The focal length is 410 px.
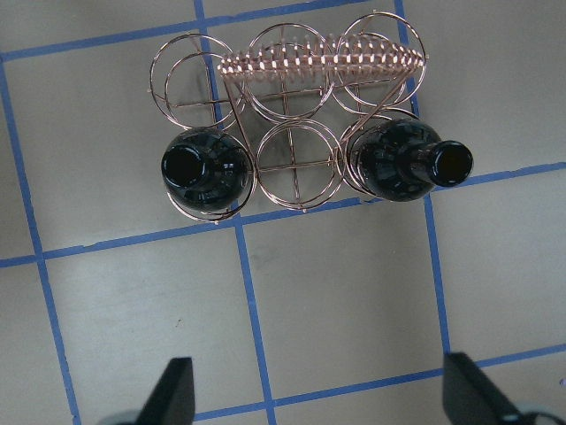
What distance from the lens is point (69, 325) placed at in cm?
50.5

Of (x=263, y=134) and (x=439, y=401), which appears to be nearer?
(x=263, y=134)

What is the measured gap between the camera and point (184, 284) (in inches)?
19.96

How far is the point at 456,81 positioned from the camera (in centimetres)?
49.9

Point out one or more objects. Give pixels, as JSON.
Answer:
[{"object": "copper wire basket", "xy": [318, 60]}]

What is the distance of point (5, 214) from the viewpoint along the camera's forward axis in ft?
1.609

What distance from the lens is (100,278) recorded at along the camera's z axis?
0.502 meters

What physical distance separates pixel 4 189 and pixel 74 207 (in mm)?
85

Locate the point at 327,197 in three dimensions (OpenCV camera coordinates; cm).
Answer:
(4.8, -1.6, 50.0)

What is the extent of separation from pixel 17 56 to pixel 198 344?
0.407m

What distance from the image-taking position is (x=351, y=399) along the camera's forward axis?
52.9 centimetres

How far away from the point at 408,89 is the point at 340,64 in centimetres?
34.8

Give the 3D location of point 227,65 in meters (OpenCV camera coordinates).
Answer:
(-0.028, -0.067, 0.189)

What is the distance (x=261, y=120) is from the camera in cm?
49.2

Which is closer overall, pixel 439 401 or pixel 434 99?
pixel 434 99

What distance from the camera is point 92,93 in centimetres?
48.2

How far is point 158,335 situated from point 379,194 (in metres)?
0.335
